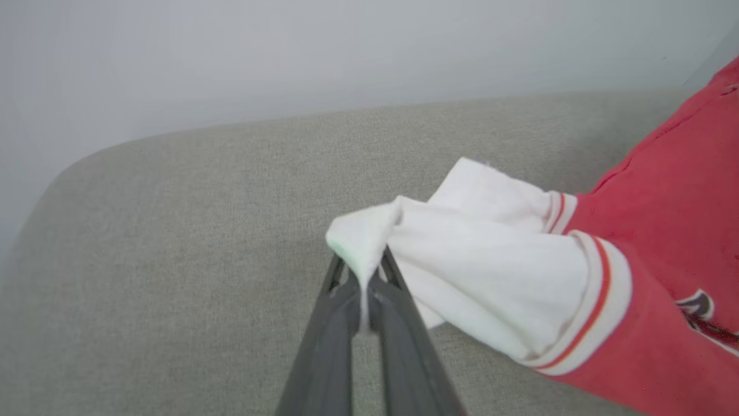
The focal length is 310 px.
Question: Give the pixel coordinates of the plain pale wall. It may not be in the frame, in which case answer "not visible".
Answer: (277, 38)

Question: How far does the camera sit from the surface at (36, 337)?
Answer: 21.2 cm

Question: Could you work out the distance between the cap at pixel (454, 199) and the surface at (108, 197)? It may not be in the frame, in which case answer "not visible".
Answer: not visible

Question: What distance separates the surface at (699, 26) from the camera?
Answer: 42.2 cm

